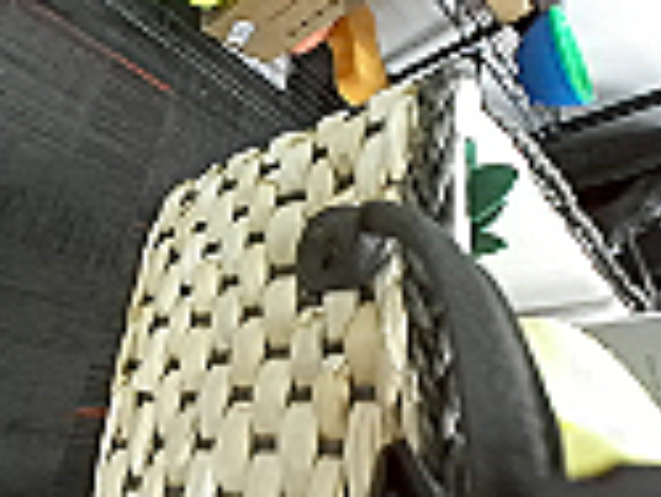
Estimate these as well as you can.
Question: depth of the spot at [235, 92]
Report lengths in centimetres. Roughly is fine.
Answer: Roughly 112 centimetres

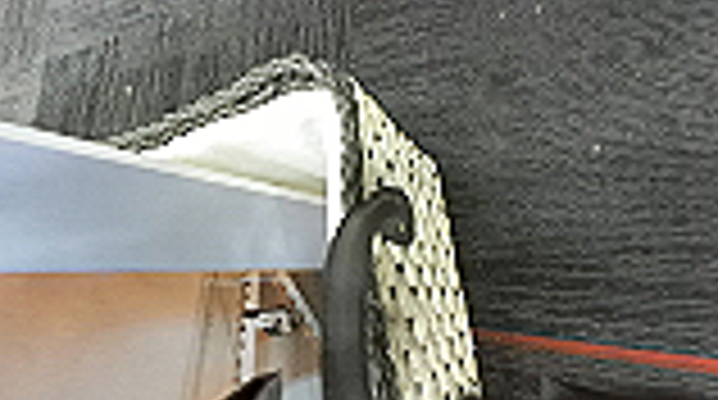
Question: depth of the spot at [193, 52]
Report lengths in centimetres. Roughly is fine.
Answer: Roughly 51 centimetres

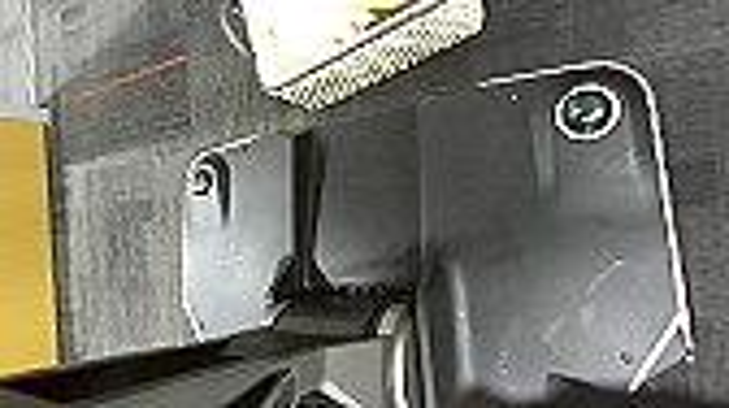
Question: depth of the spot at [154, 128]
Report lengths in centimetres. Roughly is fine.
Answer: Roughly 110 centimetres

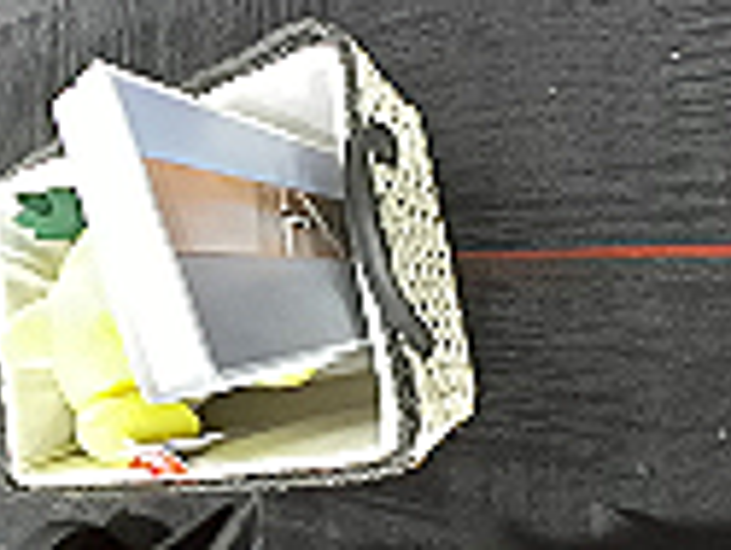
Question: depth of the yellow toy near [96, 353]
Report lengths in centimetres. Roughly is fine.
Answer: Roughly 35 centimetres

